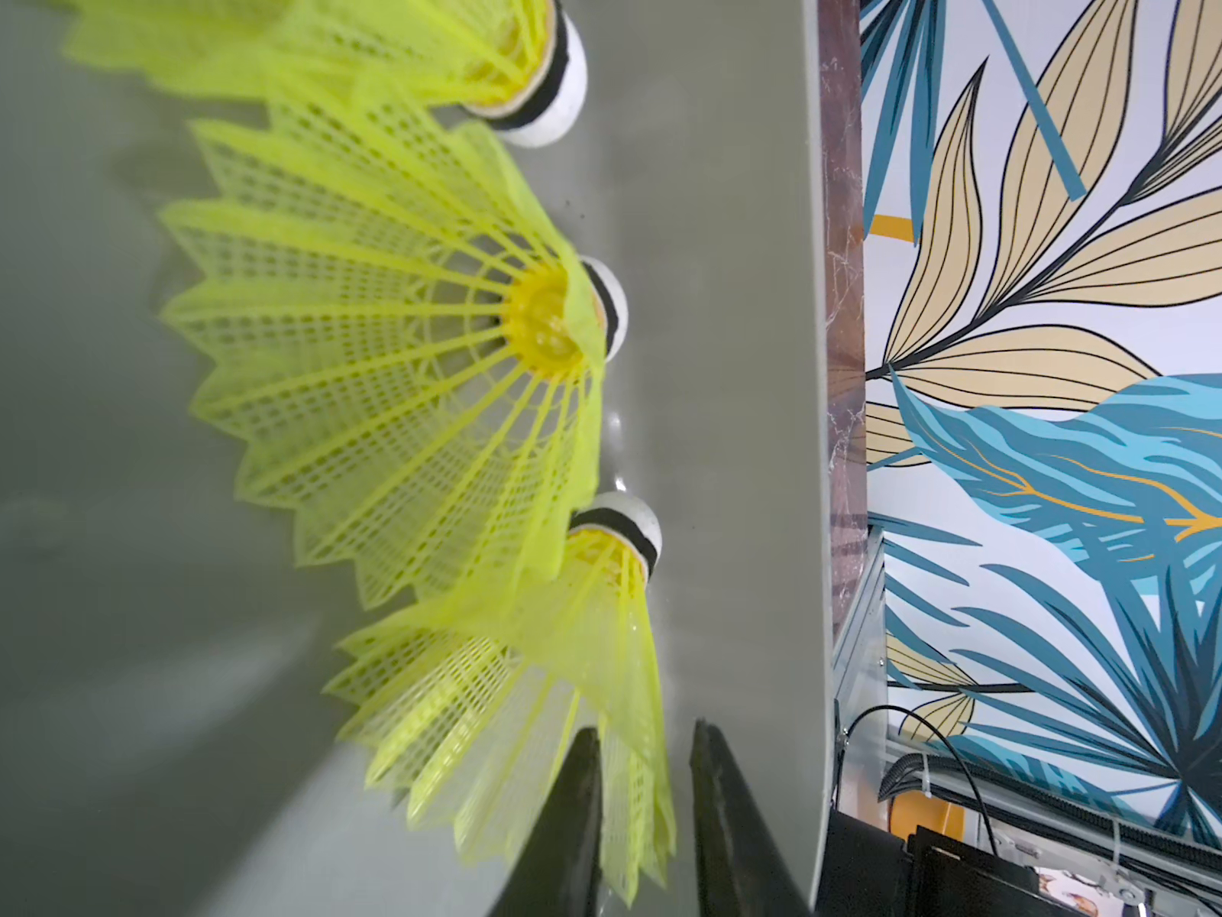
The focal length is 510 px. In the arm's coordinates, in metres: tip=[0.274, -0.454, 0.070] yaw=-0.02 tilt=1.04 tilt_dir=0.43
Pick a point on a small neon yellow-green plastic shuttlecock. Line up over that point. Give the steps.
Small neon yellow-green plastic shuttlecock: at (477, 679)
Going straight down, the gripper lands at: (485, 679)
Error right in the image ≈ -0.002 m
Error up in the image ≈ 0.001 m
Image right, in the arm's axes = (cos(yaw), sin(yaw)) = (cos(-0.02), sin(-0.02)) = (1.000, -0.020)
Image up, in the arm's axes = (-sin(yaw), cos(yaw)) = (0.020, 1.000)
Move = error right × image right + error up × image up = -0.002 × (1.000, -0.020) + 0.001 × (0.020, 1.000) = (-0.002, 0.001) m
Target = tip + move = (0.274, -0.454) + (-0.002, 0.001) = (0.272, -0.453) m
Length of the move = √((-0.002)² + 0.001²) = 0.002 m
Lined up to begin with (within 0.02 m)? 0.002 < 0.02, so yes
